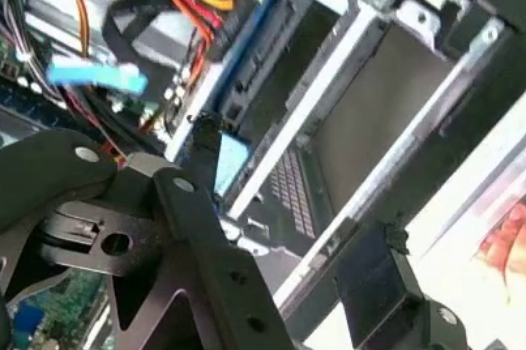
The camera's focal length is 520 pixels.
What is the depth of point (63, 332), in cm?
46.0
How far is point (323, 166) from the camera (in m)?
0.34
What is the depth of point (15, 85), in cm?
34.1
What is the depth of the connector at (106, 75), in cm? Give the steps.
Physical size ~ 3.3 cm
Edge pixels: (47, 68), (147, 81)
Apparent size = sqrt((147 - 47)**2 + (81 - 68)**2) = 101 px
Depth = focal length * physical size / apparent size = 520 * 3.3 / 101 = 17.0 cm
